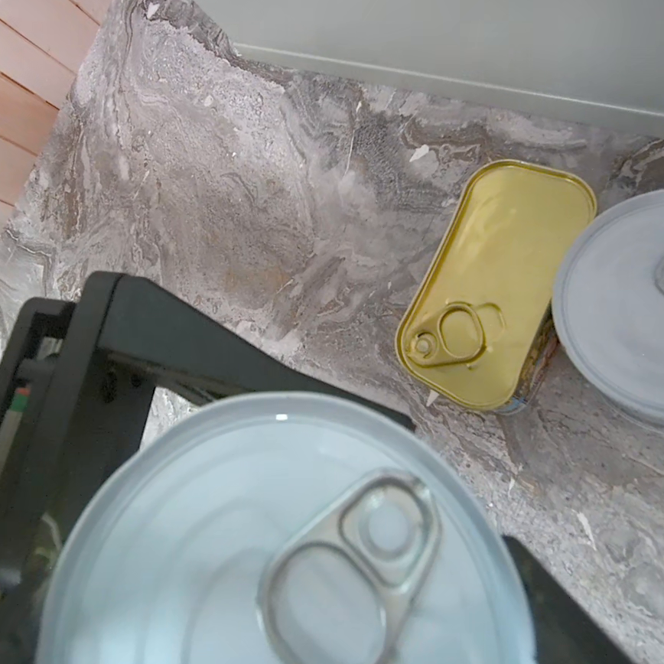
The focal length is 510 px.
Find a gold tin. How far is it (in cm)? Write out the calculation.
Pixel: (473, 343)
Endpoints: (449, 398), (556, 170)
Size in the image = √((556 - 449)² + (398 - 170)²) = 252 px
Physical size ≈ 10.2 cm
Depth = focal length × physical size / size in the image = 510 × 10.2 / 252 = 20.6 cm
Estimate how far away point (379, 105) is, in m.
0.342
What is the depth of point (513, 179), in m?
0.226
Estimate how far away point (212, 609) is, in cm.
7.9
